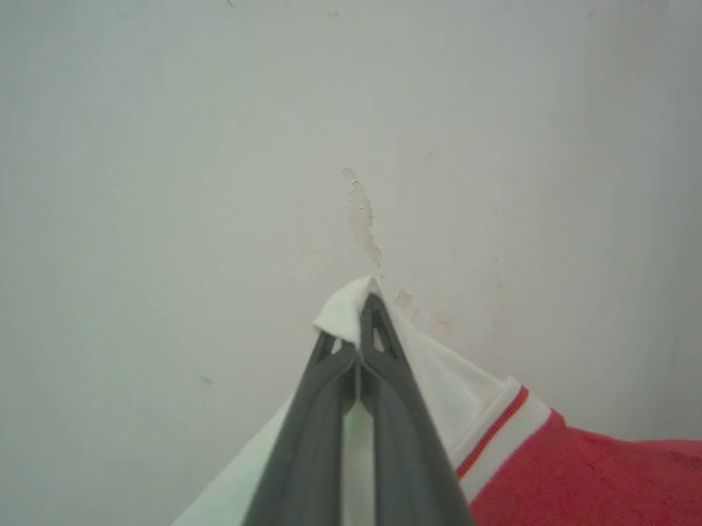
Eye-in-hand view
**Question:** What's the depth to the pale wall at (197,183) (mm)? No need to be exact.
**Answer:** 257

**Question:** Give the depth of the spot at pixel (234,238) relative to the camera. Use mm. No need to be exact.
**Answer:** 265

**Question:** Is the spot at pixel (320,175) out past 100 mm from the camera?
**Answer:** Yes.

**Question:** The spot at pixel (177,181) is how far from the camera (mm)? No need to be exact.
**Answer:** 255

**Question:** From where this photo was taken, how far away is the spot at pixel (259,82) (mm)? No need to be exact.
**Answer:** 262

